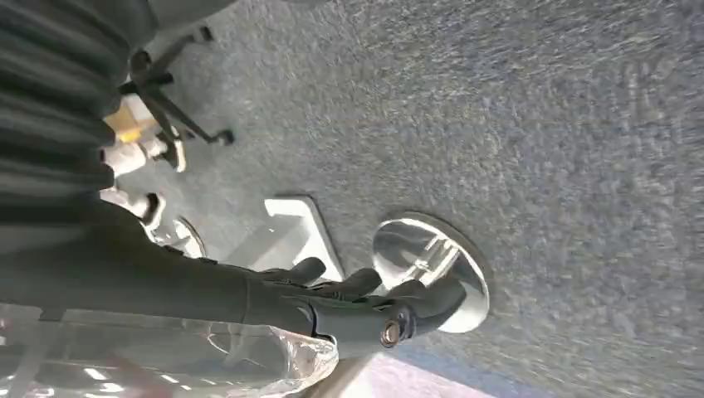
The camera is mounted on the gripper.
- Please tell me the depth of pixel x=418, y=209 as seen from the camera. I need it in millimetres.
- Pixel x=418, y=209 sits about 811 mm away.
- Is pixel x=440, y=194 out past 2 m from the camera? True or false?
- false
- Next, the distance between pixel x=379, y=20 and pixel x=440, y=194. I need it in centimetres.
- I'd say 35.8 cm.
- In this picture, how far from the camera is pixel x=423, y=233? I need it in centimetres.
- Maybe 80.7 cm.
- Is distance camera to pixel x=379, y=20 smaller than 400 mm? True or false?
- false
